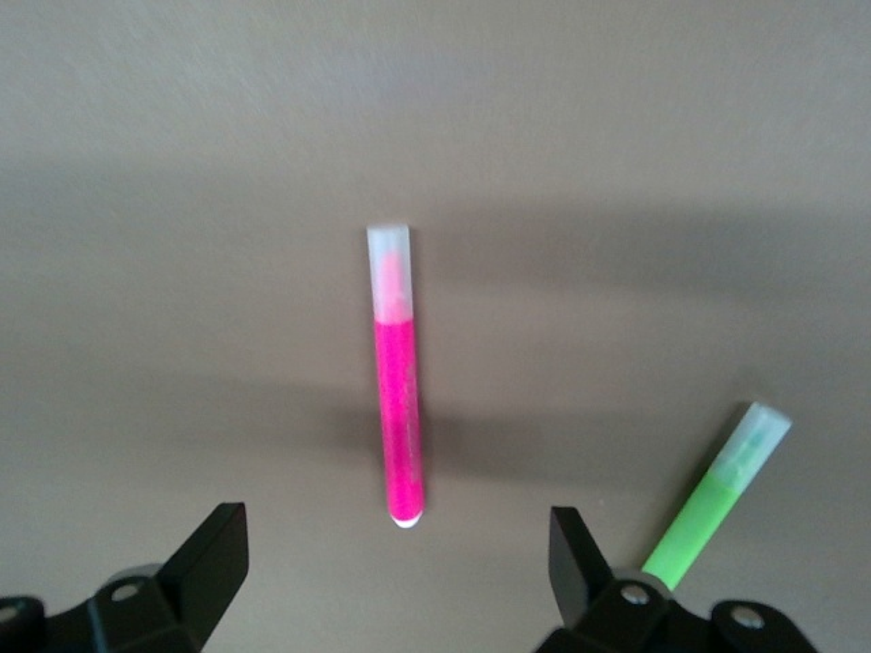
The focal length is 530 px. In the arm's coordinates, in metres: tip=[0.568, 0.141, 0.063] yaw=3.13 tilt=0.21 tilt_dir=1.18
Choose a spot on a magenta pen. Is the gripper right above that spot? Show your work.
Magenta pen: at (395, 407)
Spot straight below the gripper: (422, 425)
Offset right in the image ~ -0.011 m
Offset up in the image ~ 0.011 m
Image right, in the arm's axes = (cos(yaw), sin(yaw)) = (cos(3.13), sin(3.13)) = (-1.000, 0.012)
Image up, in the arm's axes = (-sin(yaw), cos(yaw)) = (-0.012, -1.000)
Move = offset right * image right + offset up * image up = -0.011 * (-1.000, 0.012) + 0.011 * (-0.012, -1.000) = (0.011, -0.011) m
Target = tip + move = (0.568, 0.141) + (0.011, -0.011) = (0.579, 0.130) m
Distance to move = sqrt(0.011**2 + (-0.011)**2) = 0.016 m
Lined up (within 0.02 m)? 0.016 < 0.02, so yes
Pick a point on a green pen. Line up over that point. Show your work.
Green pen: at (715, 497)
Spot straight below the gripper: (422, 425)
Offset right in the image ~ 0.123 m
Offset up in the image ~ -0.030 m
Image right, in the arm's axes = (cos(yaw), sin(yaw)) = (cos(3.13), sin(3.13)) = (-1.000, 0.012)
Image up, in the arm's axes = (-sin(yaw), cos(yaw)) = (-0.012, -1.000)
Move = offset right * image right + offset up * image up = 0.123 * (-1.000, 0.012) + (-0.030) * (-0.012, -1.000) = (-0.123, 0.031) m
Target = tip + move = (0.568, 0.141) + (-0.123, 0.031) = (0.445, 0.172) m
Distance to move = sqrt((-0.123)**2 + 0.031**2) = 0.127 m
Lined up before the move (within 0.02 m)? 0.127 >= 0.02, so no
